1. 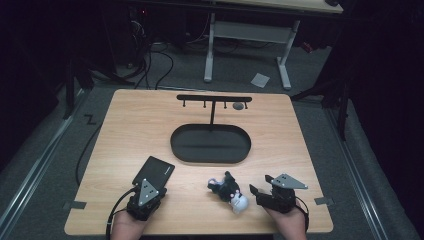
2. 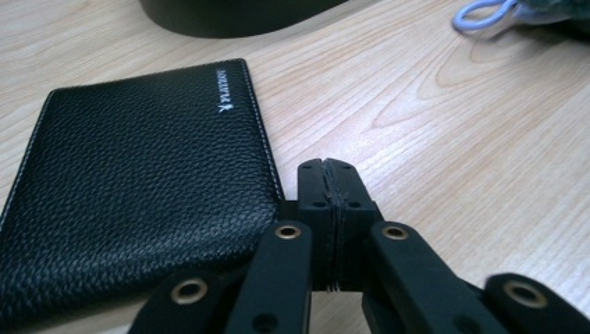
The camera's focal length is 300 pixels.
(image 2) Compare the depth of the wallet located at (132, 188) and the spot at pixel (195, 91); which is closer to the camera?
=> It's the wallet located at (132, 188).
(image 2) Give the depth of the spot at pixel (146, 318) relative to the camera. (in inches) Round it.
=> I'd say 2 inches.
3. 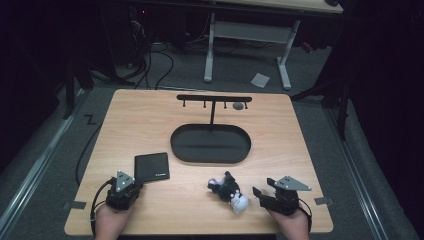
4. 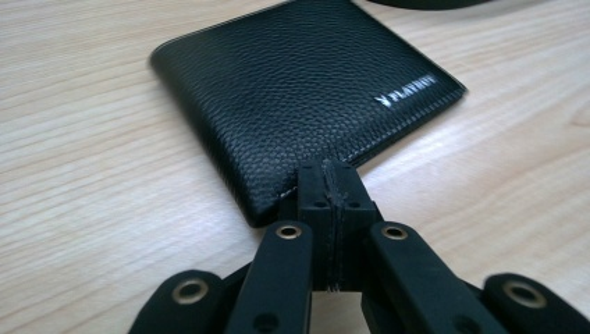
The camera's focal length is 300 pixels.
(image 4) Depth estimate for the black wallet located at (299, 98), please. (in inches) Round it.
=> I'd estimate 5 inches.
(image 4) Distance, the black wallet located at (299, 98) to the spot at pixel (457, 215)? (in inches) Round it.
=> About 3 inches apart.
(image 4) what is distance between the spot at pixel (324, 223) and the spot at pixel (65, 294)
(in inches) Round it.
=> It's about 4 inches.
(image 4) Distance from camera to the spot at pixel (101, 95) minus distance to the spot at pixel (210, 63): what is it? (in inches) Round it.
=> 1 inch more distance.
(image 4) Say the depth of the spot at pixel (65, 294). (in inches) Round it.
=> Around 4 inches.
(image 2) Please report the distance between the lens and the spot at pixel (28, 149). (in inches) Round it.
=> 5 inches or so.
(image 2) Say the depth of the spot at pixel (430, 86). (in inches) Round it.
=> 6 inches or so.
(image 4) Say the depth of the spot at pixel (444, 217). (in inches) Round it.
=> Estimated at 4 inches.
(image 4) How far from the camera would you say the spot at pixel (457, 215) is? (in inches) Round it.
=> Somewhere near 4 inches.
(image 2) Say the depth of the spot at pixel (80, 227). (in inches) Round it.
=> I'd say 4 inches.
